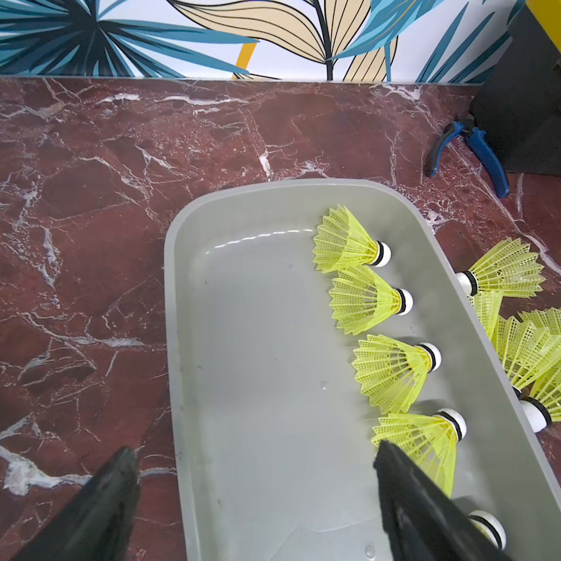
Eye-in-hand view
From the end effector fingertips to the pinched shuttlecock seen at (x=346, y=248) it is 23.9 cm.
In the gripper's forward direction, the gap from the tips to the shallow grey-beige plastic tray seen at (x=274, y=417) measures 13.2 cm.
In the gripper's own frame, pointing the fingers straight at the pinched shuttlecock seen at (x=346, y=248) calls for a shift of 8.7 cm right and 2.4 cm down.
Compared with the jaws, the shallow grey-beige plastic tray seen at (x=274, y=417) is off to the right.
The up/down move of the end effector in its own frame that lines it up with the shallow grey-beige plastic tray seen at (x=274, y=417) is 13.8 cm down.
